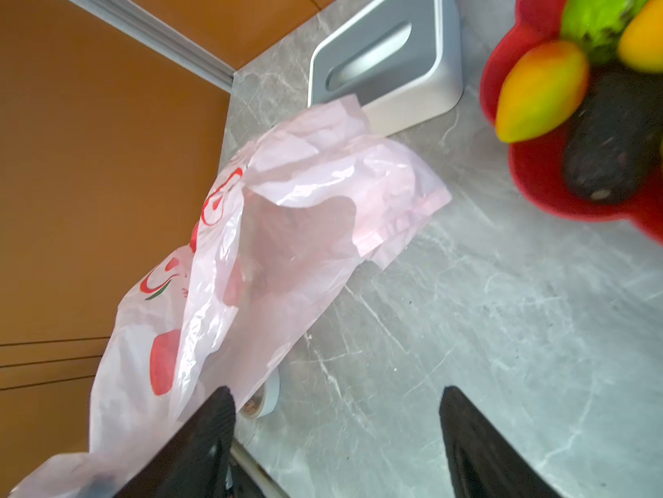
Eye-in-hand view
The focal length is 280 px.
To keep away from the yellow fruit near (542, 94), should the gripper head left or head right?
left

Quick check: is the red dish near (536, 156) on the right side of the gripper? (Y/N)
Y

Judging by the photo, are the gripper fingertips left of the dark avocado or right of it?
left

